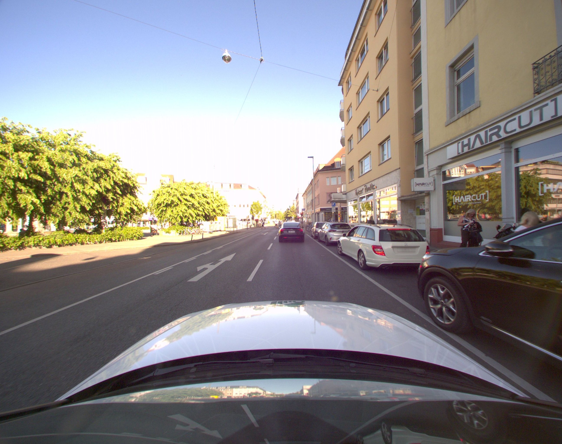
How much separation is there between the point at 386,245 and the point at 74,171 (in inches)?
729

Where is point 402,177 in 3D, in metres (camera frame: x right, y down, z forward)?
(6.95, -2.52, 12.46)

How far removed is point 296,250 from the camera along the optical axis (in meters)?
10.7

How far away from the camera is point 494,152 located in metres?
7.05

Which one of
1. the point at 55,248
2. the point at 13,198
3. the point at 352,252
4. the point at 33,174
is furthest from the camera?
the point at 55,248

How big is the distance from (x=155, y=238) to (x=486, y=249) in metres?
24.4

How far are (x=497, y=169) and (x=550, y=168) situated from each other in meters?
5.64

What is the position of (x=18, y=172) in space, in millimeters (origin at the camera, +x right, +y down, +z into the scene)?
(-14395, -2596, 11345)

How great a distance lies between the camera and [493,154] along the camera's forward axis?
280 inches

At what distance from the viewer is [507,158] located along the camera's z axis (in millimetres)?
6529

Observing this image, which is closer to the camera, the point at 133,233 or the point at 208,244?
the point at 208,244

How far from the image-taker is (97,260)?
9.89 metres

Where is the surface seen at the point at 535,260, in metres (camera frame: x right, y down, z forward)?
(2.36, 0.37, 1.98)

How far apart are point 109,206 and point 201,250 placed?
12306 mm

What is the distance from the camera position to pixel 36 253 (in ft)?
37.4

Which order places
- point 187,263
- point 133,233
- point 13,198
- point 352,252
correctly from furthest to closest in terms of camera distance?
point 133,233 → point 13,198 → point 187,263 → point 352,252

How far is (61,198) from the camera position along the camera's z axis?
45.8 feet

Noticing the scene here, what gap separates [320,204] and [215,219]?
2073 cm

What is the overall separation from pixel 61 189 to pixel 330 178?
37118mm

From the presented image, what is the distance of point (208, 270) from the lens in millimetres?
6601

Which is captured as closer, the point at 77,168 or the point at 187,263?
the point at 187,263

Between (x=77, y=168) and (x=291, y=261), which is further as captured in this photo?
(x=77, y=168)

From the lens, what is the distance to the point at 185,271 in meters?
6.68
